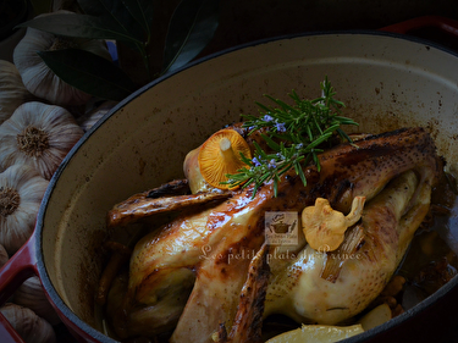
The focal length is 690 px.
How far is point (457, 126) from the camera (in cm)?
51.7
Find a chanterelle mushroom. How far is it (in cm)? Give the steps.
Position in the image: (221, 156)
Edges: (207, 182), (237, 132)
Span in the image = √((237 - 207)² + (182 - 132)²) = 58 px
Physical span ≈ 4.0 cm
Distance from the camera = focal length × physical span / span in the image = 690 × 4.0 / 58 = 47.6 cm
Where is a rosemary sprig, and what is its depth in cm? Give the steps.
Position in the image: (291, 137)
Edges: (231, 186), (337, 100)
Span in the image = √((337 - 231)² + (186 - 100)²) = 136 px
Physical span ≈ 8.9 cm
Distance from the camera = focal length × physical span / span in the image = 690 × 8.9 / 136 = 45.2 cm
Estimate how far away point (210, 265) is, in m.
0.430
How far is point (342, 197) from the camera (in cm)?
45.5
